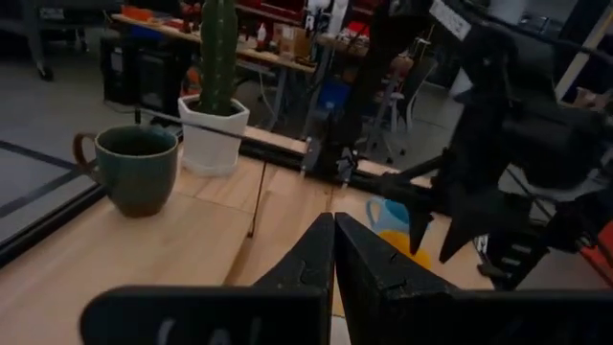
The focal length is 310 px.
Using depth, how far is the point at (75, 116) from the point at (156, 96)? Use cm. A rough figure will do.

Around 68 centimetres.

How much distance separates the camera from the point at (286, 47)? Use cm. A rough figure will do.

Around 290 centimetres.

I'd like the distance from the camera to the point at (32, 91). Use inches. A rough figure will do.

Around 104 inches.

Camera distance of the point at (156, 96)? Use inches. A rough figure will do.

Around 114 inches.

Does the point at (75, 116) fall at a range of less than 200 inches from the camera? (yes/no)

Yes.

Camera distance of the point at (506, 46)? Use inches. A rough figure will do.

Around 12 inches.

